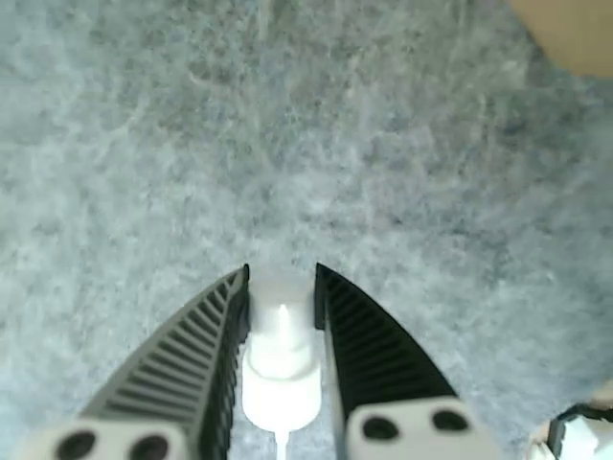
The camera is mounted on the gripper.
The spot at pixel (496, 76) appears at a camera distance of 13.7cm.
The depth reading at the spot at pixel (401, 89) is 13.6cm.
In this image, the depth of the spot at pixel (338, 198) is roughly 15.2cm.
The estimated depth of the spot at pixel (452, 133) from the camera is 14.5cm.
